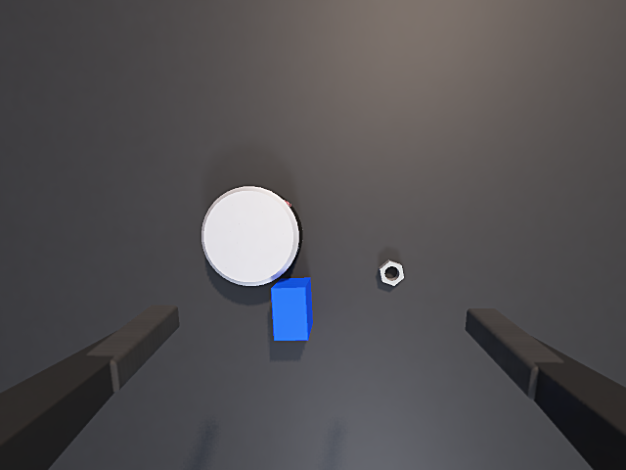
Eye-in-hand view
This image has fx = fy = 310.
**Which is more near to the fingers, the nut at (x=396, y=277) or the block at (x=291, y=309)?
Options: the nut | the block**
the block

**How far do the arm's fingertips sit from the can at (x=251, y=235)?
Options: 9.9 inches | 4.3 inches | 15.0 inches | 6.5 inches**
6.5 inches

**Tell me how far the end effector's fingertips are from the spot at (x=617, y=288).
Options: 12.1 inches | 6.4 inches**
12.1 inches

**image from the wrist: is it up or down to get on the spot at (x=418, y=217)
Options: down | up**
up

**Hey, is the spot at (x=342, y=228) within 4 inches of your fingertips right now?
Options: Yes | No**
No

